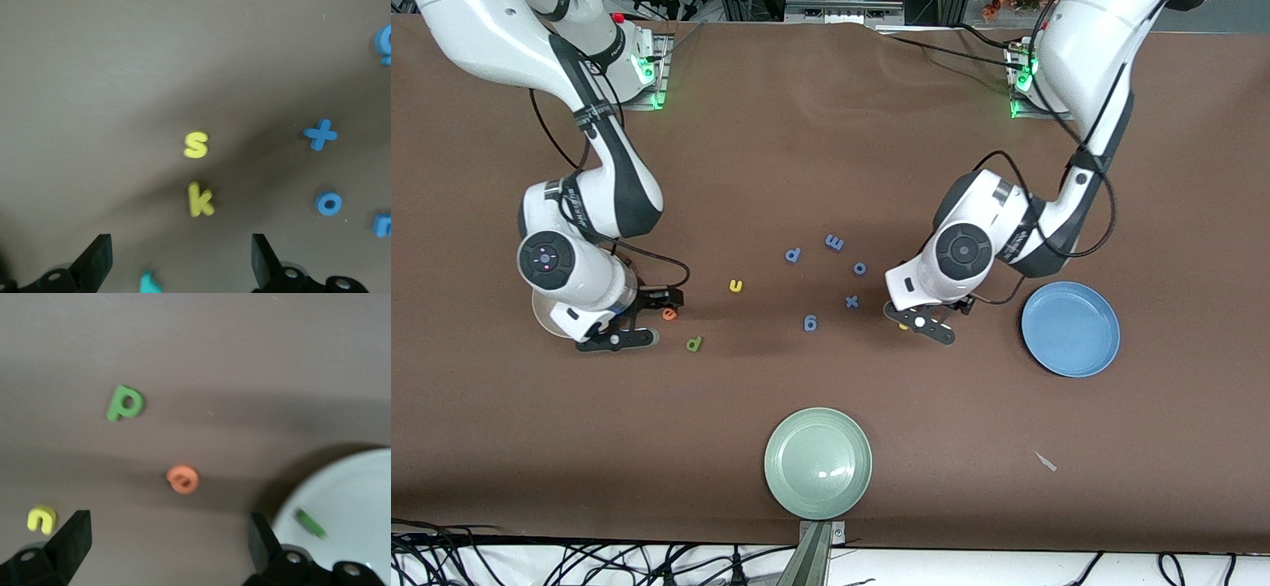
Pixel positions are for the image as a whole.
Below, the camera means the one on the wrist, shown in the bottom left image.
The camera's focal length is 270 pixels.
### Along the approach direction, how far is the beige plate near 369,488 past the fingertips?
7.4 cm

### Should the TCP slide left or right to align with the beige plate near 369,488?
Right

